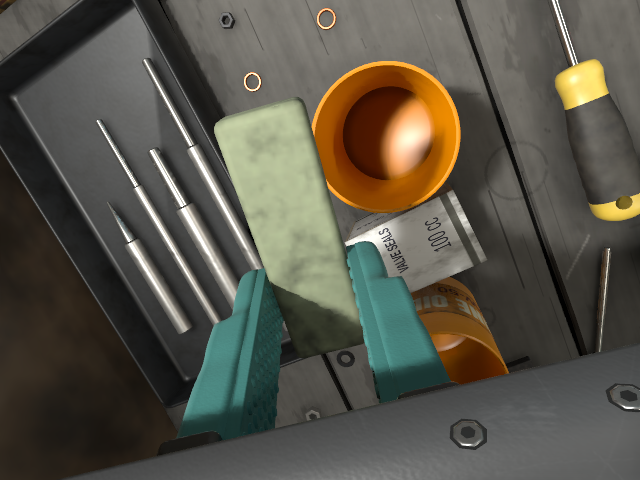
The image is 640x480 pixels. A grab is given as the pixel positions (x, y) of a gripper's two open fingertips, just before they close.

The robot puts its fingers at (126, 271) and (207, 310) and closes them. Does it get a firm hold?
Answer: No

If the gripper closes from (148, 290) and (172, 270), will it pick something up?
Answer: Yes

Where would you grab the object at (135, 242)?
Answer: [[136, 274], [167, 258]]

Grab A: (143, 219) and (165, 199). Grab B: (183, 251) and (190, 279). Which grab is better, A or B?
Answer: A

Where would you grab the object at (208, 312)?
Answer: [[149, 231], [177, 216]]

